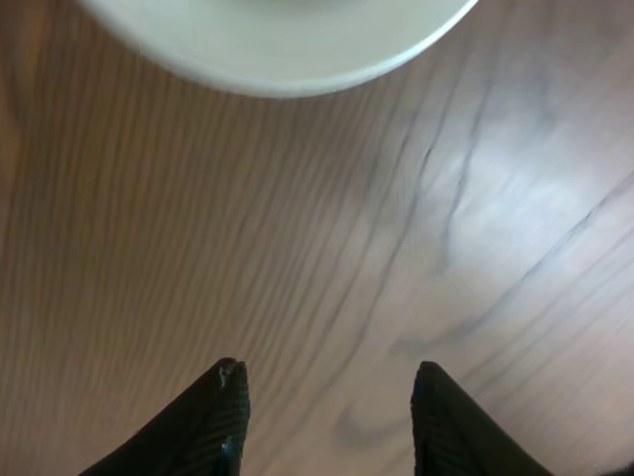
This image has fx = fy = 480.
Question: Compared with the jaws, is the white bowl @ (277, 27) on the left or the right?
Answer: left

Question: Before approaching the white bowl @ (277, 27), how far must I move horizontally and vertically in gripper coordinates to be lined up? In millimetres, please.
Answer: left by 16 millimetres, up by 64 millimetres

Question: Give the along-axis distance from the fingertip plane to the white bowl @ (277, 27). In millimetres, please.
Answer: 95 millimetres

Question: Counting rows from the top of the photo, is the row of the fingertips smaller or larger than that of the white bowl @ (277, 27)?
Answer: larger

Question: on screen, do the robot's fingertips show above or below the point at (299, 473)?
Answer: above

